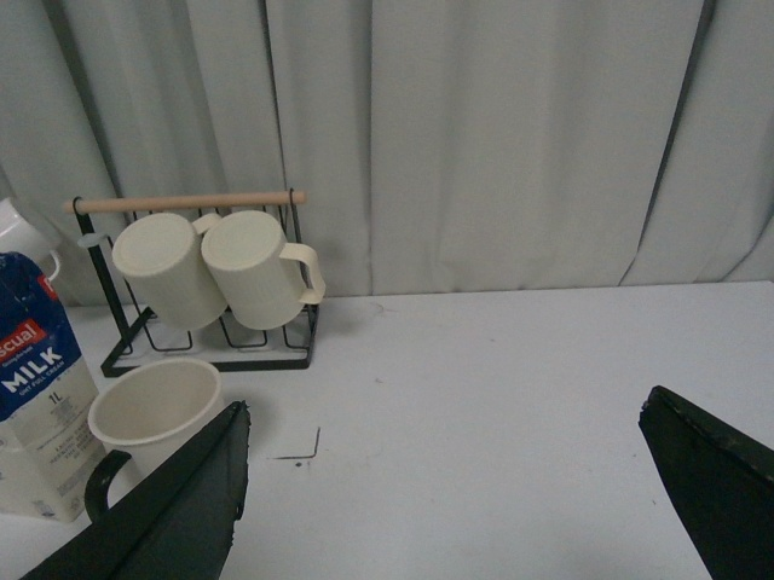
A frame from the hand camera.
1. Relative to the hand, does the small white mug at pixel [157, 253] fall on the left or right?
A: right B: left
B: left
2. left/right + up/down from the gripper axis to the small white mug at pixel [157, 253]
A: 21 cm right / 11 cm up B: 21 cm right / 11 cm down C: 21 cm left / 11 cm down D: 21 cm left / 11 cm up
C: 21 cm left / 11 cm down
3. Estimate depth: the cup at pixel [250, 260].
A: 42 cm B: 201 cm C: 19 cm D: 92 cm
A: 42 cm
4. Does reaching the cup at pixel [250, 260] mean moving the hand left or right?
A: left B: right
A: left
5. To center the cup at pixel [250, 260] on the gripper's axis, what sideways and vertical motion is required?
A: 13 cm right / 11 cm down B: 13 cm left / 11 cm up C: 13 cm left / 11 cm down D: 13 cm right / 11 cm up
C: 13 cm left / 11 cm down
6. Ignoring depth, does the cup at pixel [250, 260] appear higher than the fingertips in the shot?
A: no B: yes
B: yes
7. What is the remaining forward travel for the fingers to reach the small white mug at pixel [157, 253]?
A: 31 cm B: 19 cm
A: 31 cm
